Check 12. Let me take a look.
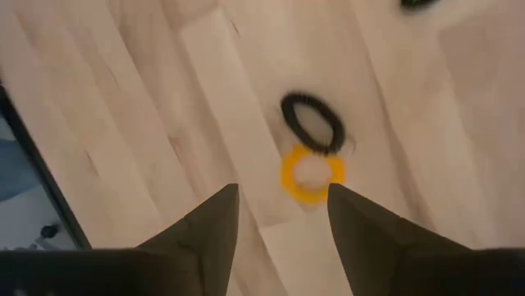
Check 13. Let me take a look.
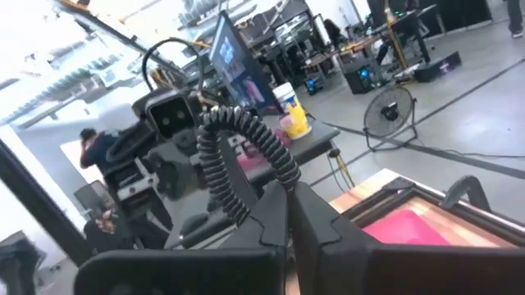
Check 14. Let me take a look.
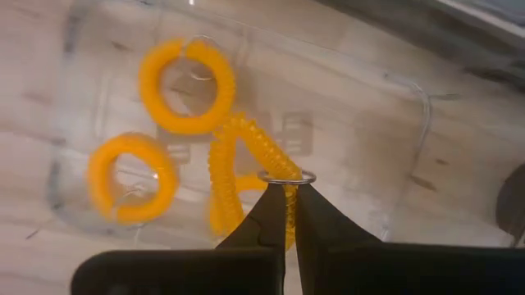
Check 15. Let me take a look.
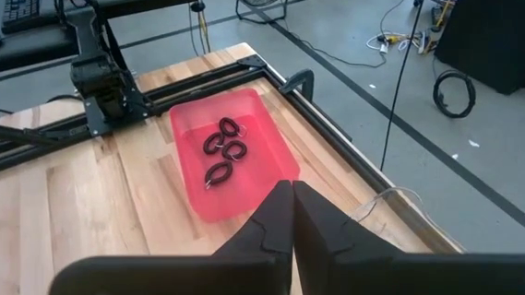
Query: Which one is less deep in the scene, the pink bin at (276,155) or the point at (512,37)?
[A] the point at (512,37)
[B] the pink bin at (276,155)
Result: B
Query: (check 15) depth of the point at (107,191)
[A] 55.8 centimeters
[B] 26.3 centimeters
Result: A
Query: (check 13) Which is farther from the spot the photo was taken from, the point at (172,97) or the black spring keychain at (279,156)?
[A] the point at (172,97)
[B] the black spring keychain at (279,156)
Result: A
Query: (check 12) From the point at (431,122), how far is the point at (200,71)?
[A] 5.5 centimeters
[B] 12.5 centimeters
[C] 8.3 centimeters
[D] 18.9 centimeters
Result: D
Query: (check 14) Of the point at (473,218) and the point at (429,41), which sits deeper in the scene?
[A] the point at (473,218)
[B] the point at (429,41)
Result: A
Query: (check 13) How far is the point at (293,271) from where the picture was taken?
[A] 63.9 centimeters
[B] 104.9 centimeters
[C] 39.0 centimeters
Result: A
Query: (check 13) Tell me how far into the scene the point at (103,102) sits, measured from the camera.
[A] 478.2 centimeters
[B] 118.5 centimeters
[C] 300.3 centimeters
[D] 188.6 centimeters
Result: A
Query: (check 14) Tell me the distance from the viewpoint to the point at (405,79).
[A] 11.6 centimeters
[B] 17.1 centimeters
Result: B
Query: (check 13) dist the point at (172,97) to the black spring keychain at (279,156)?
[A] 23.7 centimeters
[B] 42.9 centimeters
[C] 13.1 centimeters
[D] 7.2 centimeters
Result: A
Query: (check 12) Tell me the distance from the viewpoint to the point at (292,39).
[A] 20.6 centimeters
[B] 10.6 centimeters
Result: A
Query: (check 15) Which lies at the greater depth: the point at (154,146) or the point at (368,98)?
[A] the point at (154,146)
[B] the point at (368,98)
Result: B
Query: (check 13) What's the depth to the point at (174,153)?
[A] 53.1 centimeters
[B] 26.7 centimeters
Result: B
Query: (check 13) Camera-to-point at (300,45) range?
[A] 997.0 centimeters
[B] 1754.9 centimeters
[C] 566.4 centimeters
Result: C
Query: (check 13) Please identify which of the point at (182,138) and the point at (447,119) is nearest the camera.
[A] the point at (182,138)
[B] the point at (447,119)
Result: A
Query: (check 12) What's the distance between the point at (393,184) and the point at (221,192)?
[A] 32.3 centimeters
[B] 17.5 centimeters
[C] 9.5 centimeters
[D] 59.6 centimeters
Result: B
